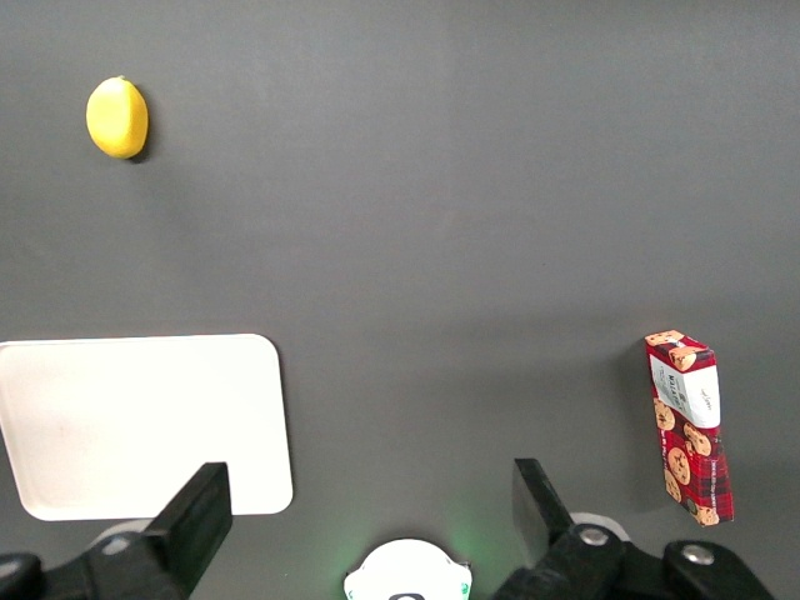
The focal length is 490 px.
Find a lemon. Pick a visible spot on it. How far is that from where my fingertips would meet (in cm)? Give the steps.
Where the fingertips would meet: at (367, 461), depth ≈ 16.3 cm
Lemon: at (118, 116), depth ≈ 52.3 cm
Forward = object depth − fingertip depth = 52.3 − 16.3 = 36.0 cm
Right of the fingertips ≈ -29.8 cm
Down from the fingertips ≈ -25.9 cm
Distance = √(forward² + right² + down²) = √(36.0² + (-29.8)² + (-25.9)²) = 53.4 cm
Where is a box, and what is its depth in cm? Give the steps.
Location: (689, 424)
Opposite edges: (677, 332), (705, 525)
Size in the image = √((705 − 677)² + (525 − 332)²) = 195 px
Real size ≈ 22.4 cm
Distance = focal length × real size ÷ size in the image = 490 × 22.4 ÷ 195 = 56.3 cm
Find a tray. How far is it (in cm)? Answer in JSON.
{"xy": [136, 419], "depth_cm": 64.0}
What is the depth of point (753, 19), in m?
0.526
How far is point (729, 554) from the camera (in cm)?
9.5
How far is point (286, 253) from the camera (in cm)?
59.3
